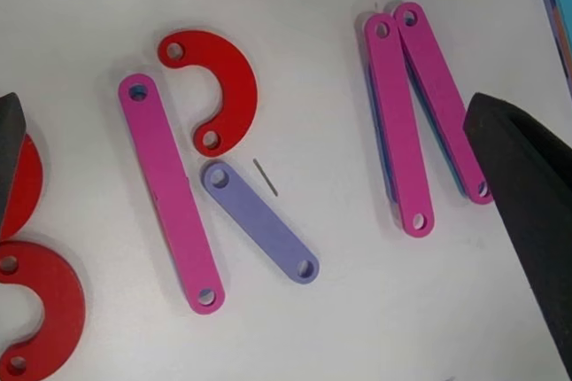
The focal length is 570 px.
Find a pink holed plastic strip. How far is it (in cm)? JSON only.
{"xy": [157, 151], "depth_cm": 29.4}
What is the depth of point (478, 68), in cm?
35.2
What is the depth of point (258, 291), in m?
0.318
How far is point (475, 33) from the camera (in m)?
0.352
